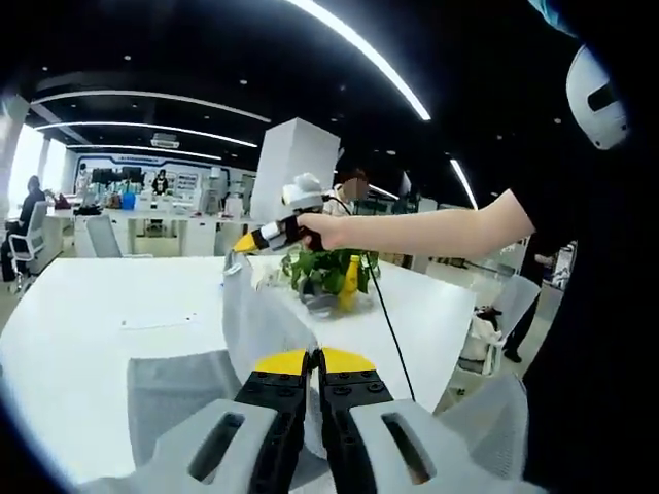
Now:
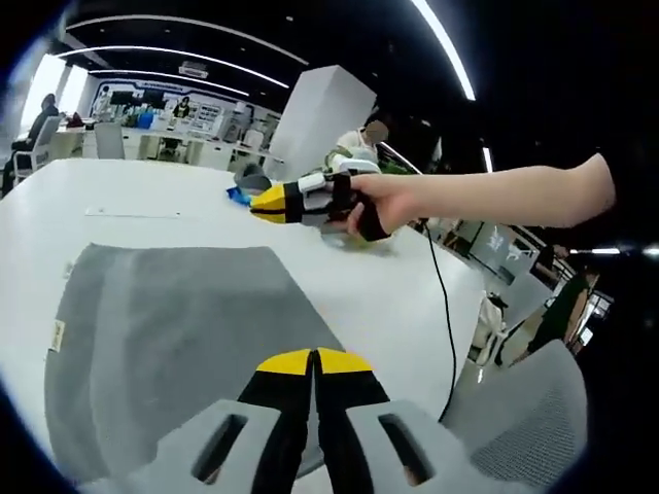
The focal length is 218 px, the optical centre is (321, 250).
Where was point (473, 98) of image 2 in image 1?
[428, 117]
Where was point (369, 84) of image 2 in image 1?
[330, 130]
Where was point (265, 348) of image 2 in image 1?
hidden
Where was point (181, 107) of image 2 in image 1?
[160, 180]
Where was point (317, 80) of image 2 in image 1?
[282, 135]
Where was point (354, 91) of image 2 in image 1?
[318, 139]
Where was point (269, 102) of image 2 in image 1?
[242, 162]
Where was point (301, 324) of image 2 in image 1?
hidden
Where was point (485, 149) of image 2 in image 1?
[453, 162]
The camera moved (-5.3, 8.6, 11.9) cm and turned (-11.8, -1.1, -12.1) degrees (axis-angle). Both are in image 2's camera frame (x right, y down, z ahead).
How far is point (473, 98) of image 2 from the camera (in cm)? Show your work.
In image 1: (428, 117)
Lens distortion: too large to triangulate
Estimated depth ≈ 159.8 cm
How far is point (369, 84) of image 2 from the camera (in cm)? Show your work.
In image 1: (330, 130)
Lens distortion: too large to triangulate
Estimated depth ≈ 299.0 cm
